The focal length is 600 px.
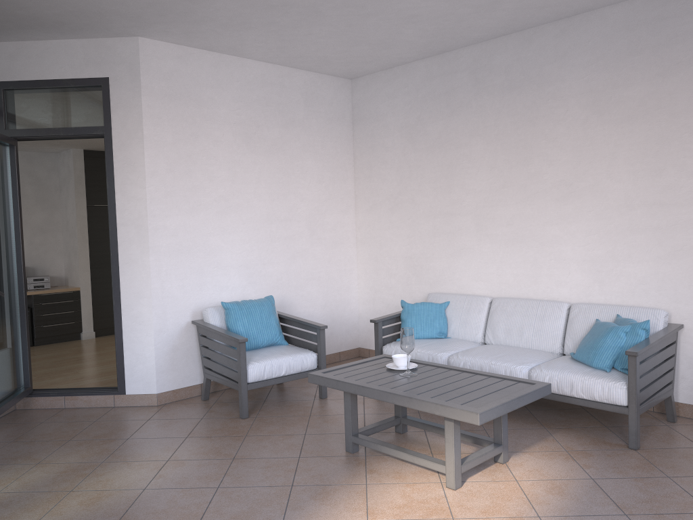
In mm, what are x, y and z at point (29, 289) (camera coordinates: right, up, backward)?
(-4393, -408, -8316)

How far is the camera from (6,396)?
442cm

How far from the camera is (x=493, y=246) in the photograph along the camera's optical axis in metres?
5.12

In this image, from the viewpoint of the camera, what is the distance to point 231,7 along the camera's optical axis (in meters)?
4.10

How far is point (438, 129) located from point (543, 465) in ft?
10.3

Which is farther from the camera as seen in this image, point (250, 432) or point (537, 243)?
point (537, 243)

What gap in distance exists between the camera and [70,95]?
4701 mm

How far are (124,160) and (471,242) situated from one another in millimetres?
2962

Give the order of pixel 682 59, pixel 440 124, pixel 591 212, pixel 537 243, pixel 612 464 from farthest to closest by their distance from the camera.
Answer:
1. pixel 440 124
2. pixel 537 243
3. pixel 591 212
4. pixel 682 59
5. pixel 612 464

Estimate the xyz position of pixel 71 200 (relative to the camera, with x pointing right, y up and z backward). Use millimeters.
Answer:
(-3914, 842, -8538)

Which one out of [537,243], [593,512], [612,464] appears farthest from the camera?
[537,243]

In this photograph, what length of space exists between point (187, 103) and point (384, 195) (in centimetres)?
208

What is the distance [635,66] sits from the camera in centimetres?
420

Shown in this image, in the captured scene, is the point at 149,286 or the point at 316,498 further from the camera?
the point at 149,286

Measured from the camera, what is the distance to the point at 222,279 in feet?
17.0

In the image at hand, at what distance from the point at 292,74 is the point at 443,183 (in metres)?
1.77

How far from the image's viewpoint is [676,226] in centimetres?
408

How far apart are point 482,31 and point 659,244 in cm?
213

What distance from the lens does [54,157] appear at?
8797 millimetres

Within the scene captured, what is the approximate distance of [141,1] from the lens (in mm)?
3943

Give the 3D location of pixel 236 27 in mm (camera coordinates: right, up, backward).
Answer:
(-826, 1745, -4506)

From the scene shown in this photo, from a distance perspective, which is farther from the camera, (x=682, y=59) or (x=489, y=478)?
(x=682, y=59)

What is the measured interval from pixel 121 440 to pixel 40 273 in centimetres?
560
